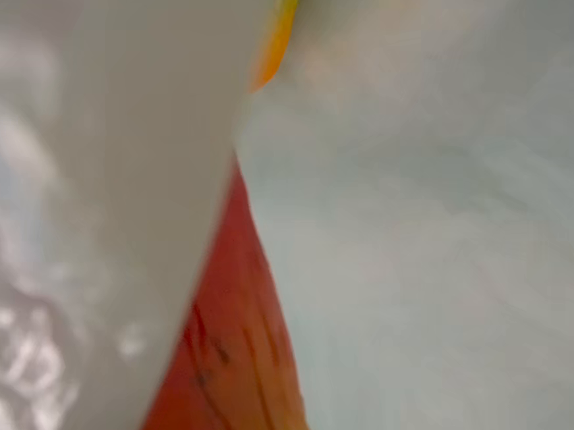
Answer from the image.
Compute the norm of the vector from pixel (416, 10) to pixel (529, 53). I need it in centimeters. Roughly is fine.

4 centimeters.

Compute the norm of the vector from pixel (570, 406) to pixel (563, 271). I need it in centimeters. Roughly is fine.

6 centimeters.

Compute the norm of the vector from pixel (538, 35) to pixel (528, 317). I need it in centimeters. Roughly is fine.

11 centimeters.

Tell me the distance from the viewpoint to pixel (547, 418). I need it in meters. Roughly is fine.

0.23 meters.

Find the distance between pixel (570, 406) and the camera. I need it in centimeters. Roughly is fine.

22 centimeters.

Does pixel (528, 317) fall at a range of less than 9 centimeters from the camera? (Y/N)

N.

